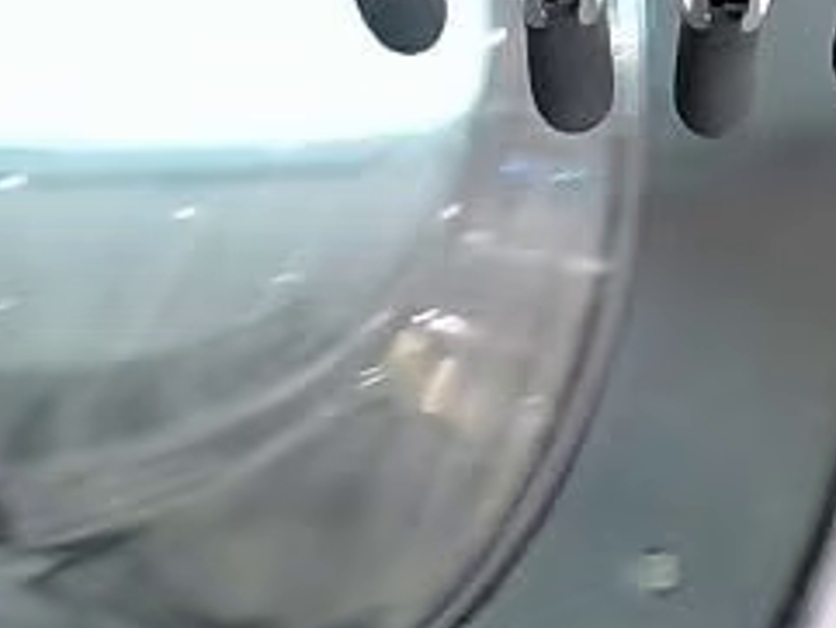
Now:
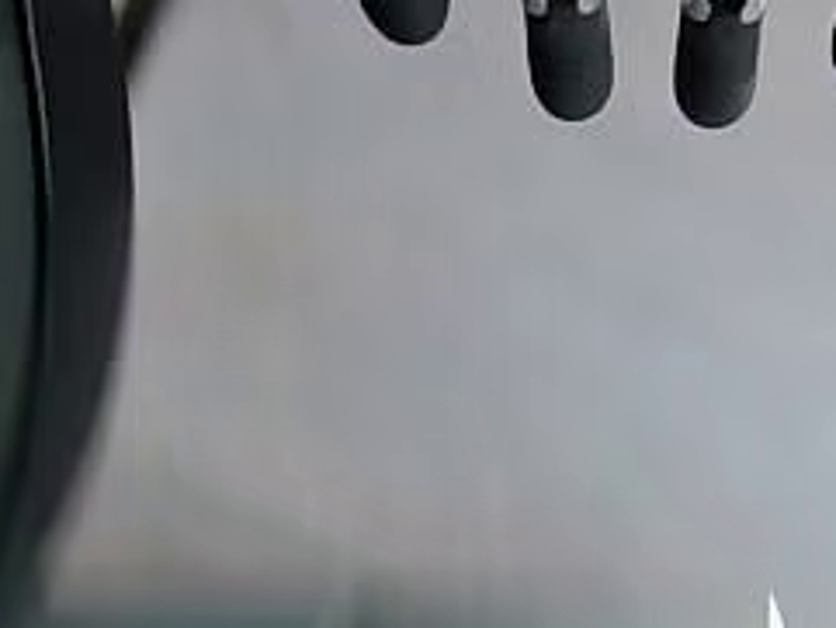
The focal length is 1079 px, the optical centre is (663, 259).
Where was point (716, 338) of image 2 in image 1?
out of view
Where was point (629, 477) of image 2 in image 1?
out of view
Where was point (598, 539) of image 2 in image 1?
out of view
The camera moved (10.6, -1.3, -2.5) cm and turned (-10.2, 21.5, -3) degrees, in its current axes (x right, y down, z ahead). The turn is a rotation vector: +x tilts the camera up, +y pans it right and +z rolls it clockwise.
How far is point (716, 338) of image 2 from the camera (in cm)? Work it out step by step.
Match in image 1: out of view, so can't triangulate
Depth ≈ 86.3 cm
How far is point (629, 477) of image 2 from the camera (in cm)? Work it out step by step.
Match in image 1: out of view, so can't triangulate
Depth ≈ 81.3 cm
